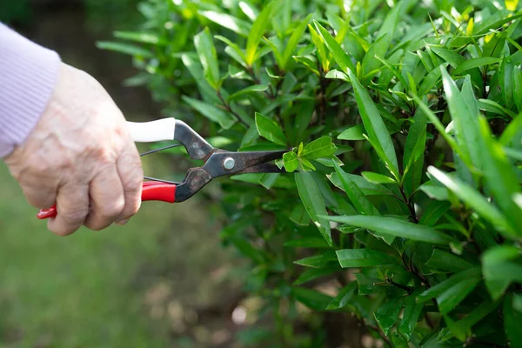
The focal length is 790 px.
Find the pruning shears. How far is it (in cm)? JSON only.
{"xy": [195, 150], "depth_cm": 58.2}
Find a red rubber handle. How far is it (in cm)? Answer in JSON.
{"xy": [146, 195], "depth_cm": 58.4}
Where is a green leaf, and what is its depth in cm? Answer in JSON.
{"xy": [396, 228], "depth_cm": 46.7}
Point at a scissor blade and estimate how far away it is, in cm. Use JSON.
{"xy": [241, 163], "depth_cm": 57.6}
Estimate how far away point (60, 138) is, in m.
0.53
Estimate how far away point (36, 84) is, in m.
0.53
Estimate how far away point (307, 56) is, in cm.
56.5
